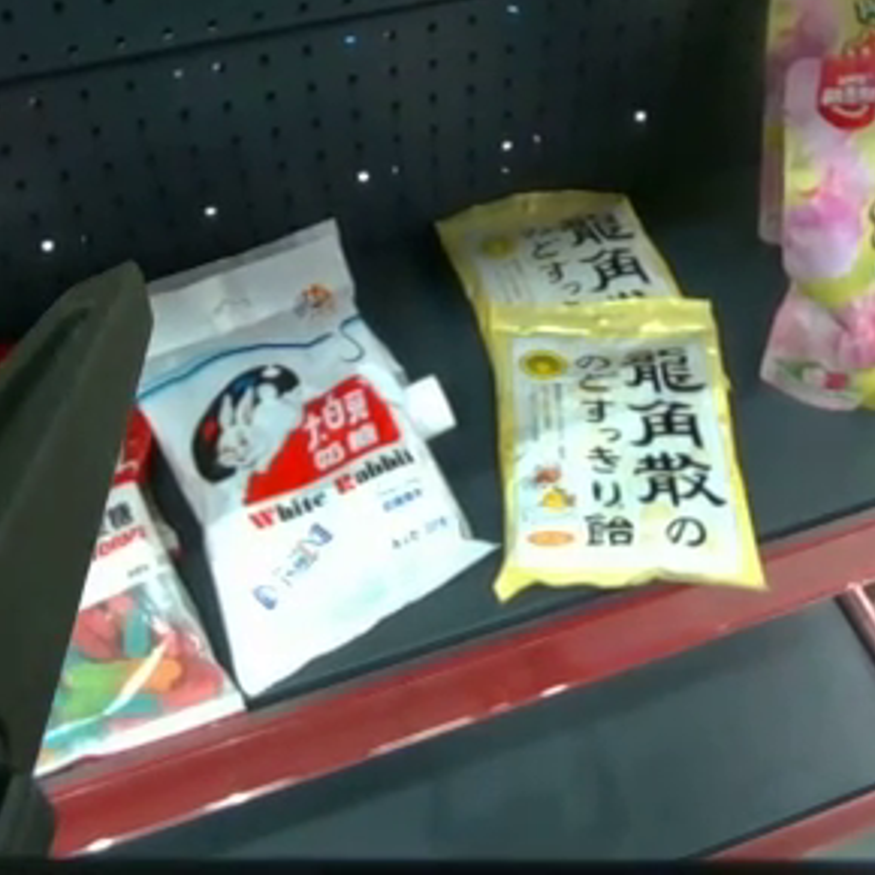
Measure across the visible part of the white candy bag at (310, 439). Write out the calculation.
True size ≈ 12.2 cm
Edge pixels: (189, 498), (406, 393)
Apparent size = sqrt((406 - 189)^2 + (498 - 393)^2) = 241 px
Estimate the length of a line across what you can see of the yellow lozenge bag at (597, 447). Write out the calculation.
True size ≈ 12.3 cm
Edge pixels: (501, 452), (733, 441)
Apparent size = sqrt((733 - 501)^2 + (452 - 441)^2) = 232 px
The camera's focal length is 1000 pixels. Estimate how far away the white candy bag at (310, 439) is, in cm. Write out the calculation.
Distance from the camera = focal length * true size / apparent size = 1000 * 12.2 / 241 = 50.6 cm
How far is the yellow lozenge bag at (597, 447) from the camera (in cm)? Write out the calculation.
Distance from the camera = focal length * true size / apparent size = 1000 * 12.3 / 232 = 53.0 cm
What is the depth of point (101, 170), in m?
0.559
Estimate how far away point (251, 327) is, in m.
0.546
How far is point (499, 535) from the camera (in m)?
0.506
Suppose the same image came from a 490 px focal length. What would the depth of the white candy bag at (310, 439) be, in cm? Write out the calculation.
Distance from the camera = focal length * true size / apparent size = 490 * 12.2 / 241 = 24.8 cm
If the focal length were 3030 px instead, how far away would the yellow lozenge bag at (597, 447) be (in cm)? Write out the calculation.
Distance from the camera = focal length * true size / apparent size = 3030 * 12.3 / 232 = 160.6 cm
